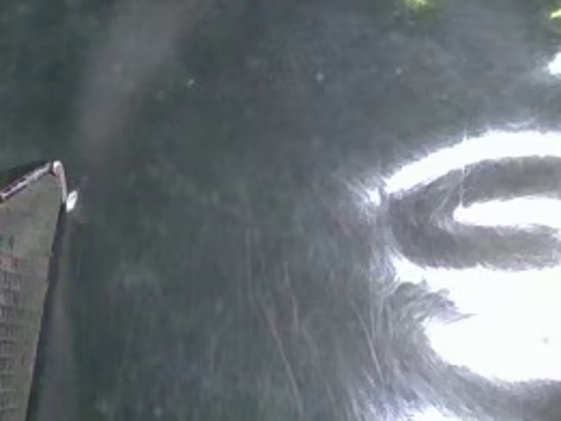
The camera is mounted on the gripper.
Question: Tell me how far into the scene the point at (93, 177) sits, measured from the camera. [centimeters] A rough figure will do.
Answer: Depth: 11 centimeters.

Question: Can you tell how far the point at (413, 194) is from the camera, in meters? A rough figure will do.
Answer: It's 0.11 meters away.

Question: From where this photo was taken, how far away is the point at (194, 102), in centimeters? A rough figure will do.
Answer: 11 centimeters from the camera.

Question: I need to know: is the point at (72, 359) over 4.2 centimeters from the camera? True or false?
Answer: true

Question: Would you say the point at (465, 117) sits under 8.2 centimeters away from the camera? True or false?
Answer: false

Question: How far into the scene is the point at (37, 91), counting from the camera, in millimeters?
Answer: The point at (37, 91) sits about 114 millimeters away.

